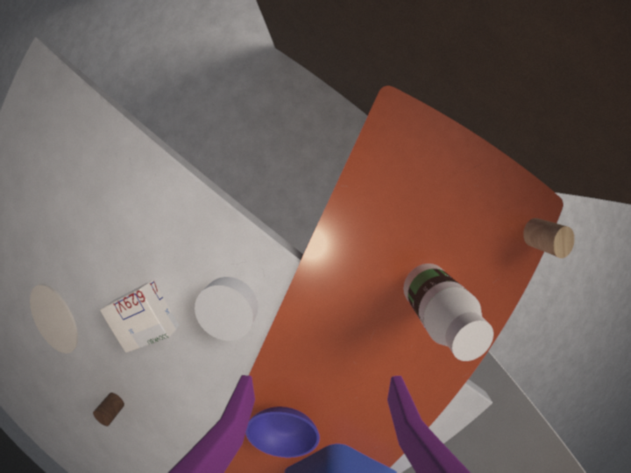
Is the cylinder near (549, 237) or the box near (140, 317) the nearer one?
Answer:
The cylinder sits closer.
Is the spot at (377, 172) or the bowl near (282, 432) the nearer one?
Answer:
The spot at (377, 172) sits closer.
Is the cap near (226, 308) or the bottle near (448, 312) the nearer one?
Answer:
The bottle sits closer.
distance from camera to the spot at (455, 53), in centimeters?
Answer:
About 36cm.
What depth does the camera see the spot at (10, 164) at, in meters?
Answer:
Somewhere near 0.25m.
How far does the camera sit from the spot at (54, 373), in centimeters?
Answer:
Roughly 32cm from the viewpoint.
